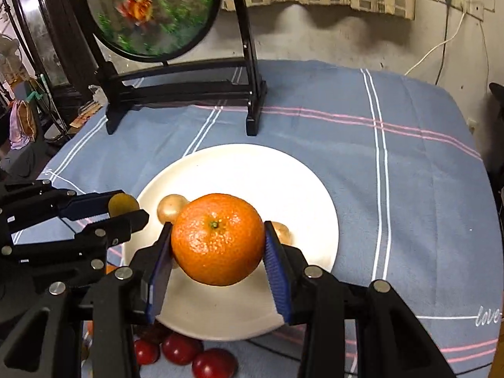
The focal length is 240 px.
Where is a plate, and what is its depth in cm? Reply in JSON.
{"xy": [285, 191], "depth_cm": 29.1}
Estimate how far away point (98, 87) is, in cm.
125.0
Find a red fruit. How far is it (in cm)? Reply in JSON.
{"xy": [215, 367], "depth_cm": 15.6}
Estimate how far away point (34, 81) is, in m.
1.426
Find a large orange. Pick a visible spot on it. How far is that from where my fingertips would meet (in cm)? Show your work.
Where the fingertips would meet: at (221, 232), depth ≈ 12.9 cm
Large orange: at (217, 233), depth ≈ 9.6 cm
Ahead = object depth − fingertip depth = 9.6 − 12.9 = -3.3 cm
Right of the fingertips ≈ -0.2 cm
Down from the fingertips ≈ -0.9 cm
Distance = √(ahead² + right² + down²) = √((-3.3)² + (-0.2)² + (-0.9)²) = 3.4 cm
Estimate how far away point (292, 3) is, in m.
0.749
